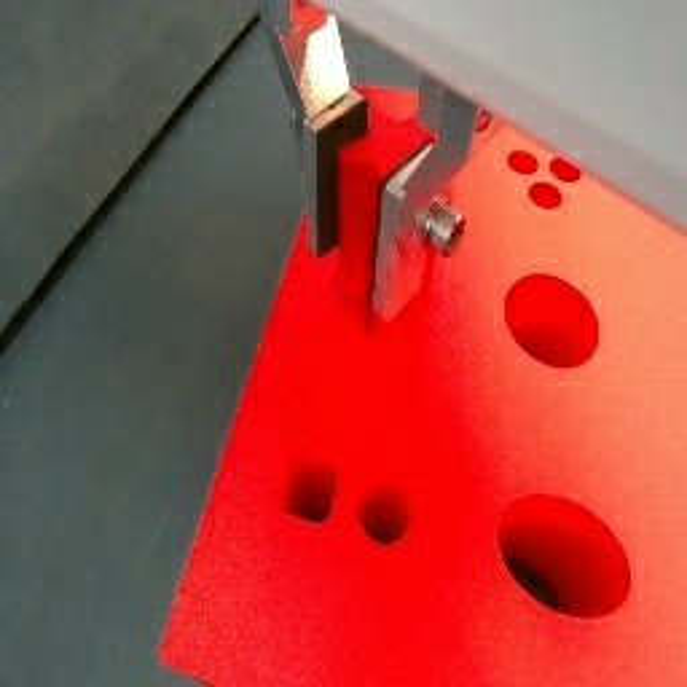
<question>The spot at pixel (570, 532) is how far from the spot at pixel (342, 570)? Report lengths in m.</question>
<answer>0.077 meters</answer>
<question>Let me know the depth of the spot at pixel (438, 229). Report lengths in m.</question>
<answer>0.121 meters</answer>
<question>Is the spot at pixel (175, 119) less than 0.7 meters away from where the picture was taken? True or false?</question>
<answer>true</answer>
